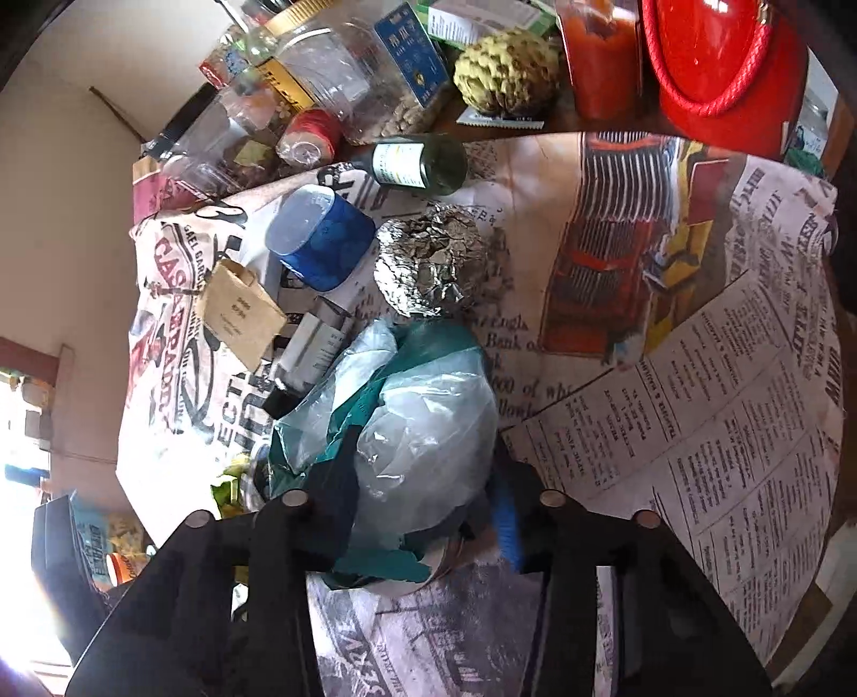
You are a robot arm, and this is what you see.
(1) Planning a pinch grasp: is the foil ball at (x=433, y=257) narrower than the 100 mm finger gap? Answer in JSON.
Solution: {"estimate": true}
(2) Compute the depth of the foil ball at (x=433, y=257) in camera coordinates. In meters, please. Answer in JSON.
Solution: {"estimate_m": 0.139}
